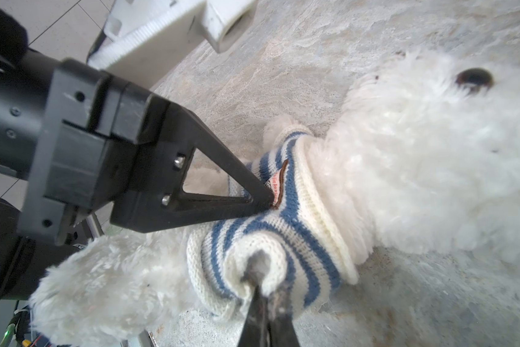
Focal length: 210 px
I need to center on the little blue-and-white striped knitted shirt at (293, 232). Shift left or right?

Right.

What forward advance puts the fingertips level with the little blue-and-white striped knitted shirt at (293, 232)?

Roughly 2.2 cm.

